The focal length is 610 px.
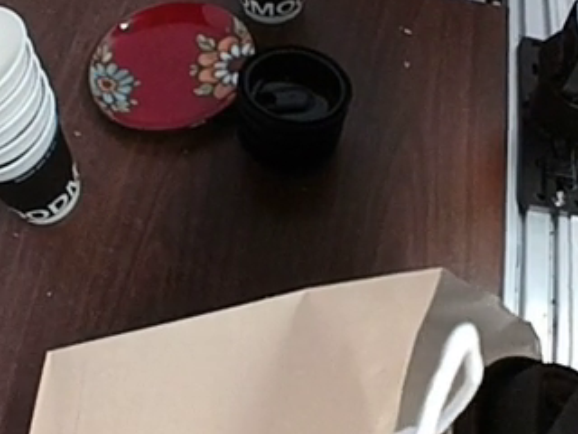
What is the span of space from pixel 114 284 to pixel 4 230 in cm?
11.8

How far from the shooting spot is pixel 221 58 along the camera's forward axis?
1.825ft

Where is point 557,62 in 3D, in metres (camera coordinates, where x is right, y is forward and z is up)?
(0.207, 0.431, 0.122)

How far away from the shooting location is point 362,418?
152mm

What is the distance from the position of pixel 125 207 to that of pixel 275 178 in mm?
129

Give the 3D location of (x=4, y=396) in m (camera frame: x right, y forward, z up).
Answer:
(-0.225, 0.429, -0.138)

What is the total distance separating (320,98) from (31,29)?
1.102 ft

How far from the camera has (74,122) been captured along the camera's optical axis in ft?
1.77

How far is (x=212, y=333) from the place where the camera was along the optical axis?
0.720ft

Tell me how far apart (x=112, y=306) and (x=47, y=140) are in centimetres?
13.7

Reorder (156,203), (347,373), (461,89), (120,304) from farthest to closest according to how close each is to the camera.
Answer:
(461,89), (156,203), (120,304), (347,373)

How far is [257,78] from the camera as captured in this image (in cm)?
47.9

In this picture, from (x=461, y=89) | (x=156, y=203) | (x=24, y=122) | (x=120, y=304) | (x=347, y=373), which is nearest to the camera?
(x=347, y=373)

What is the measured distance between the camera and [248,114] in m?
0.46

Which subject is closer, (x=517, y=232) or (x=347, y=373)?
(x=347, y=373)

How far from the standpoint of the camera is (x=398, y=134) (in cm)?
52.7

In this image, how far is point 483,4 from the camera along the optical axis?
603 millimetres

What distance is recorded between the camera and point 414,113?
0.54 meters

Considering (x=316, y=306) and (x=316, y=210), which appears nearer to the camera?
(x=316, y=306)

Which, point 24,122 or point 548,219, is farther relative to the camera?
point 548,219

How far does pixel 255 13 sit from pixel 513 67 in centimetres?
26.3

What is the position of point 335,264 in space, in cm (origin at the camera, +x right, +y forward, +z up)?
(3.6, 47.5, -3.7)

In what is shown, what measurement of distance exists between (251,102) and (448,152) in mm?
184
